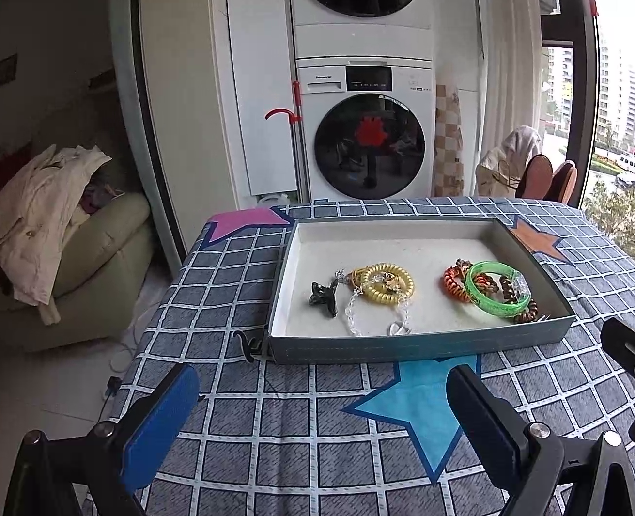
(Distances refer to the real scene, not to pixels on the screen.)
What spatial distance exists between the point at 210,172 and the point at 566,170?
4.117ft

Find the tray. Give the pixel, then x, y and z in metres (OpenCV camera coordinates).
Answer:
[421, 346], at (0.084, 0.070, 0.223)

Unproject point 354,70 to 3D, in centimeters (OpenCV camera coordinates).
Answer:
(14.9, -77.8, 105.9)

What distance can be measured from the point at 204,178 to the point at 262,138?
37.0cm

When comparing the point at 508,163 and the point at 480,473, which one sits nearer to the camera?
the point at 480,473

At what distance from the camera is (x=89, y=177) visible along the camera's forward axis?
833 millimetres

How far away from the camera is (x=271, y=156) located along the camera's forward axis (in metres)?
1.274

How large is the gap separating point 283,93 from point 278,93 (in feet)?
0.061

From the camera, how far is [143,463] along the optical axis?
0.058 metres

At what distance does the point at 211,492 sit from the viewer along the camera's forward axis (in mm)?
149

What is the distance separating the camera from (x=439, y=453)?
0.530 ft

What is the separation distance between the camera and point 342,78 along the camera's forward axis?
42.38 inches

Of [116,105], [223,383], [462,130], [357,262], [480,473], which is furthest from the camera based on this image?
[462,130]

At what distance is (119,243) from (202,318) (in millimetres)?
702

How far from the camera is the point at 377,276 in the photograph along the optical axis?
311 millimetres

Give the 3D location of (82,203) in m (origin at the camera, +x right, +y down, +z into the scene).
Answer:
(-0.860, -0.219, 0.834)

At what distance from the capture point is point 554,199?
2.556 ft

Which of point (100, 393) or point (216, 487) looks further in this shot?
point (100, 393)
